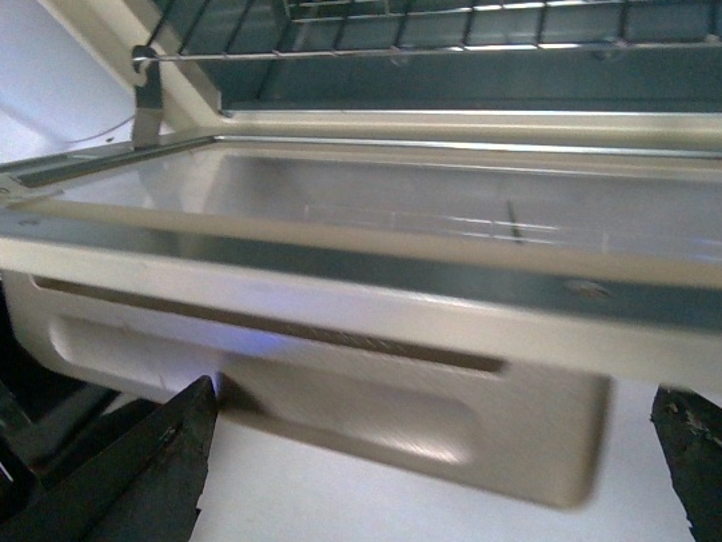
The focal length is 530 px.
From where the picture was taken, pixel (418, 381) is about 8.9cm away.
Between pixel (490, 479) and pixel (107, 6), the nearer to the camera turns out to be pixel (490, 479).
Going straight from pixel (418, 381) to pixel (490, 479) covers 2.2cm.
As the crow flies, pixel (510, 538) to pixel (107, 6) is 25.9cm.
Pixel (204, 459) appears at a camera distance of 9.3cm.
